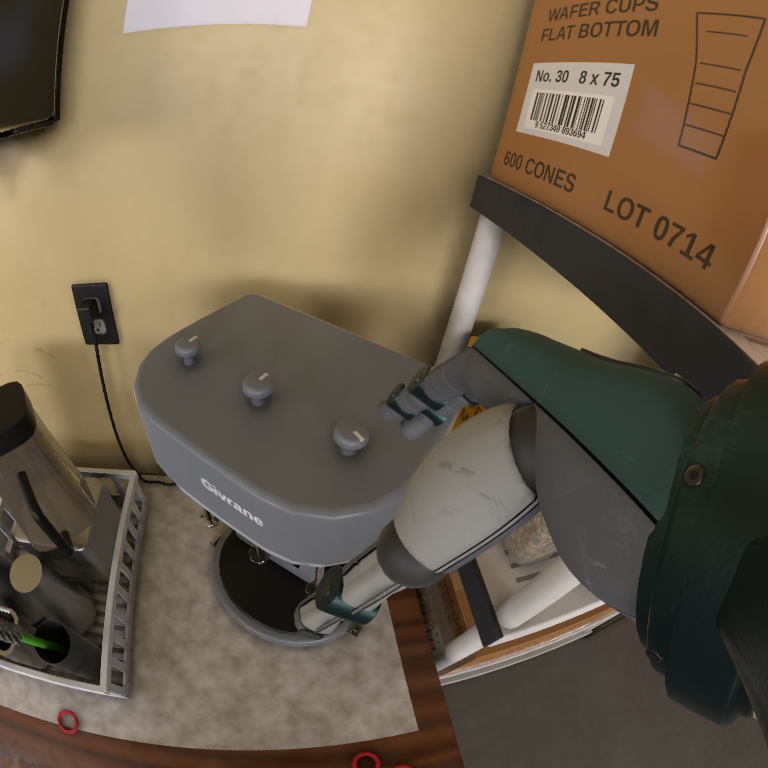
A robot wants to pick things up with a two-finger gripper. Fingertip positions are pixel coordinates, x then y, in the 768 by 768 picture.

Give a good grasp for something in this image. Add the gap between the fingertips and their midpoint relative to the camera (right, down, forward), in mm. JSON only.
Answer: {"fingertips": [[318, 441], [379, 452]], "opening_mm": 47, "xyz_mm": [-27, 48, 292]}

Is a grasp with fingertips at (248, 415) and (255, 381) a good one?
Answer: Yes

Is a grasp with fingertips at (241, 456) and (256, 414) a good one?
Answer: No

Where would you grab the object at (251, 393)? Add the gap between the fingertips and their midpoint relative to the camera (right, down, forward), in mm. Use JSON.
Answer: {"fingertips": [[231, 399], [286, 396]], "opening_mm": 47, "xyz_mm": [-105, 12, 314]}

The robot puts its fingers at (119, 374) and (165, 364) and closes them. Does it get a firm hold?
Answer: No

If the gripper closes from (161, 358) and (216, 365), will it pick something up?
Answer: Yes

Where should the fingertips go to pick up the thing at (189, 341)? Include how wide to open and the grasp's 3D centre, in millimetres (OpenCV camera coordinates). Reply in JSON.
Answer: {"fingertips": [[166, 363], [213, 354]], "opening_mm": 47, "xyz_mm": [-184, -24, 336]}

